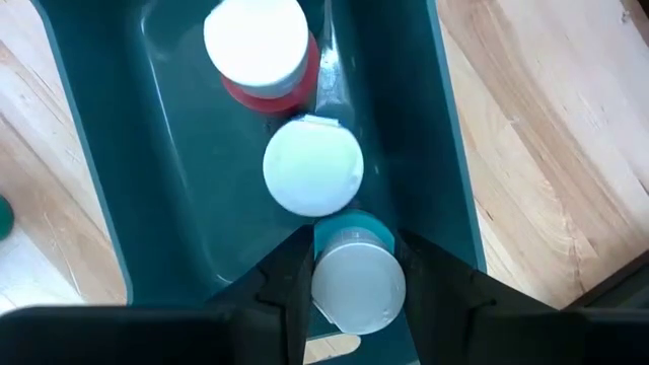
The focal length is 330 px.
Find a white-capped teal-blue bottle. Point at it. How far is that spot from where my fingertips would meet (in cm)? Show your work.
Where the fingertips would meet: at (356, 240), depth ≈ 10.9 cm
White-capped teal-blue bottle: at (354, 289), depth ≈ 8.7 cm
Forward = object depth - fingertip depth = 8.7 - 10.9 = -2.2 cm
Right of the fingertips ≈ -0.3 cm
Down from the fingertips ≈ 0.9 cm
Straight-line distance = √(forward² + right² + down²) = √((-2.2)² + (-0.3)² + 0.9²) = 2.4 cm
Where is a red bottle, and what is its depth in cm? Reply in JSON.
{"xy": [255, 51], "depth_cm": 8.1}
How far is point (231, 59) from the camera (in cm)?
8.1
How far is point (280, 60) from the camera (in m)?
0.082
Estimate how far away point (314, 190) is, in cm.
8.3
